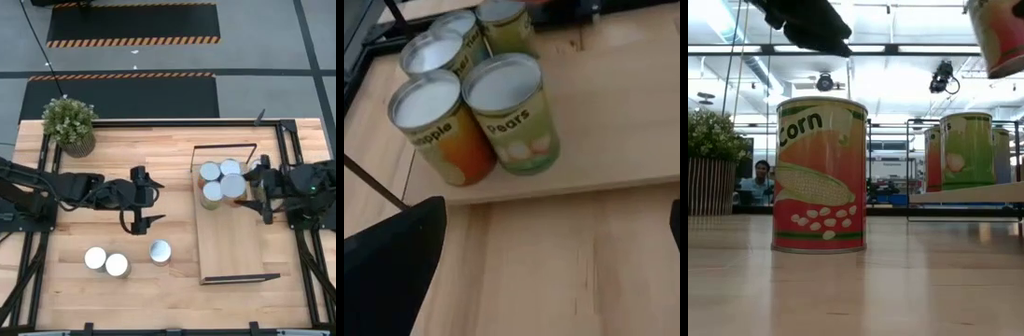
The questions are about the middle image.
**Question:** Give me the depth of the shelf cans located at 477,107.
A) 0.124m
B) 0.060m
C) 0.257m
**Answer:** C

**Question:** Compute the real length of the shelf cans located at 477,107.
A) 0.221m
B) 0.423m
C) 0.060m
D) 0.115m
**Answer:** D

**Question:** Does the shelf cans located at 477,107 stretch wider than 0.03m?
A) No
B) Yes
**Answer:** B

